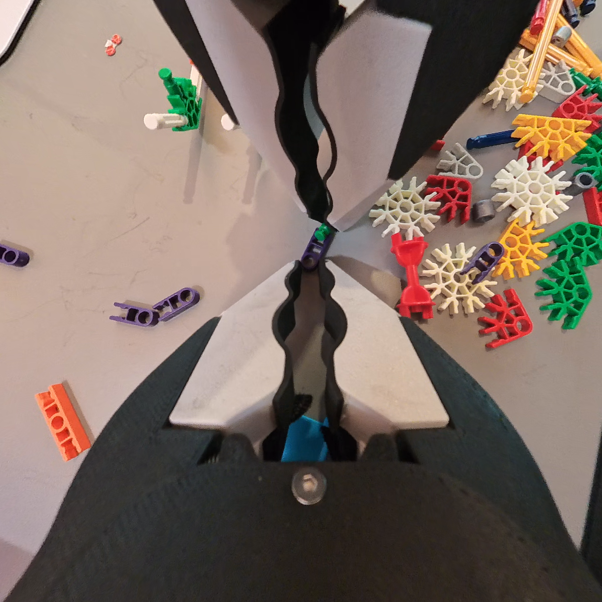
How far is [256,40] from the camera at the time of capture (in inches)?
2.70

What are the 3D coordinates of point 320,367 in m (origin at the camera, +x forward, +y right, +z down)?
(0.146, 0.011, 0.034)

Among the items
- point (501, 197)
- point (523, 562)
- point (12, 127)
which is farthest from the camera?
point (12, 127)

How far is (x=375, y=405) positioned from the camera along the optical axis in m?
0.067

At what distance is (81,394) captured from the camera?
154mm

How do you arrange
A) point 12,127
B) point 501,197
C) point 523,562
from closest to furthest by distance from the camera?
point 523,562 → point 501,197 → point 12,127

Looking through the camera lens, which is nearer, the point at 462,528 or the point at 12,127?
the point at 462,528

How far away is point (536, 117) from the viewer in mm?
141

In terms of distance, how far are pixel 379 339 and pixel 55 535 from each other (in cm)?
8.0

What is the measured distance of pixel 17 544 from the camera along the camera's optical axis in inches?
5.76

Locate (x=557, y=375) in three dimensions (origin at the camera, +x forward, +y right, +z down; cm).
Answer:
(13.6, 13.0, 3.7)

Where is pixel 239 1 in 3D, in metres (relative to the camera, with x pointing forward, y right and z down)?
(0.064, -0.014, -0.071)

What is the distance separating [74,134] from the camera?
0.175 metres

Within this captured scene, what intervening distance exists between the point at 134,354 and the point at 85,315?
0.120 ft

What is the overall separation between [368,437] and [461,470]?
0.021m

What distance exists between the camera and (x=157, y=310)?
157mm

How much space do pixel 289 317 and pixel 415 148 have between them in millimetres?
67

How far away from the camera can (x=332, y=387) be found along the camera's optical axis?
0.238 feet

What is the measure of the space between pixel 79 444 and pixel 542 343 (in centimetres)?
23.9

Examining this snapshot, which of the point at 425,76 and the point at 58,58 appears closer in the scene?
the point at 425,76

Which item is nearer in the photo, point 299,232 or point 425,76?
point 425,76

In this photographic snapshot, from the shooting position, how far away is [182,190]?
0.165 metres

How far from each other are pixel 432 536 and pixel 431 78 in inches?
3.31
